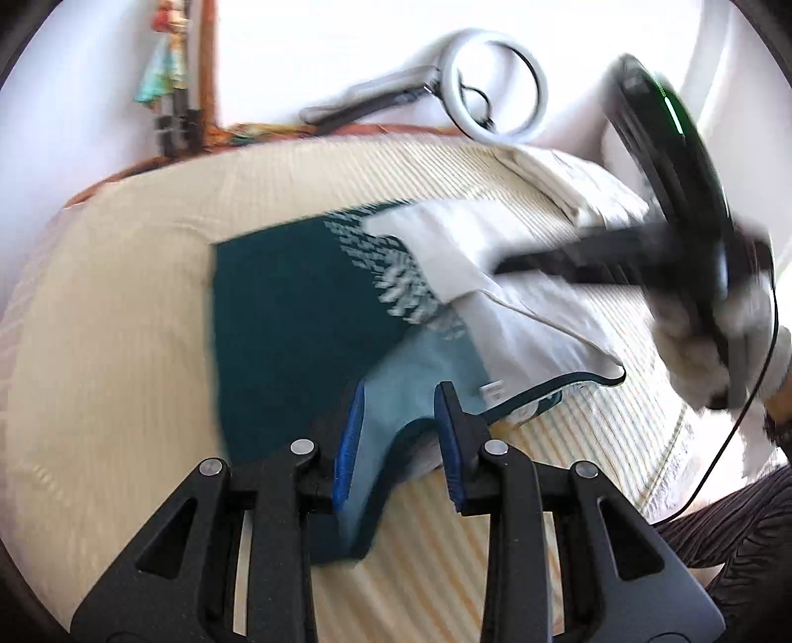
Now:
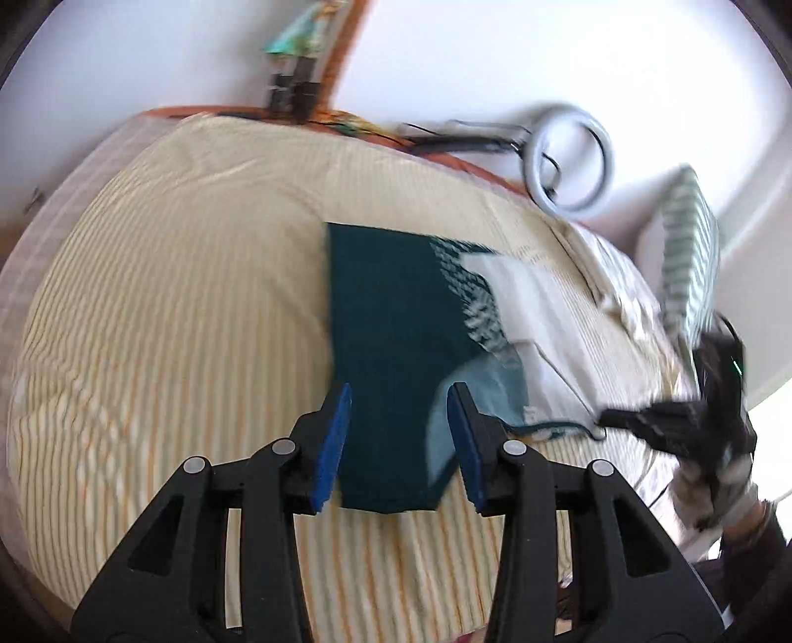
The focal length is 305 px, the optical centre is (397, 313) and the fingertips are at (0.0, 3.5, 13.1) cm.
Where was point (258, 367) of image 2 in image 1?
[155, 421]
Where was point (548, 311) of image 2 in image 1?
[501, 247]
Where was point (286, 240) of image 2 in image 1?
[175, 278]
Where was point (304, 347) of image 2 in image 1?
[191, 387]
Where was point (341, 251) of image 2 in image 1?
[225, 268]
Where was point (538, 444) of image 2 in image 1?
[519, 429]
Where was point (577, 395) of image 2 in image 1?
[570, 333]
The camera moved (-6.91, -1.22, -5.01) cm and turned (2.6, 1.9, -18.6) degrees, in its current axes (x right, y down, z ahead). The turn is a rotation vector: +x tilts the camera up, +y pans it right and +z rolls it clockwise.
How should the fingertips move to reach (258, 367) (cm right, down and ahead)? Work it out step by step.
In image 1: (155, 421)
Lens distortion: too large to triangulate
Depth ~ 16.8 cm
Right of the camera ~ -8.3 cm
Down from the camera ~ 3.3 cm
Offset = (right, down, depth) - fingertips = (-8.3, 3.3, 16.8) - (0.0, 3.5, 13.1) = (-8.3, -0.2, 3.7) cm
Between the fingers? no
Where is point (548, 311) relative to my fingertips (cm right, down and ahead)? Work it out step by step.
In image 1: (501, 247)
Lens distortion: too large to triangulate
Depth ~ 29.7 cm
Right of the camera ~ 16.1 cm
Down from the camera ~ -0.2 cm
Offset = (right, down, depth) - fingertips = (16.1, -0.2, 29.7) - (0.0, 3.5, 13.1) = (16.1, -3.7, 16.6) cm
Between the fingers? no
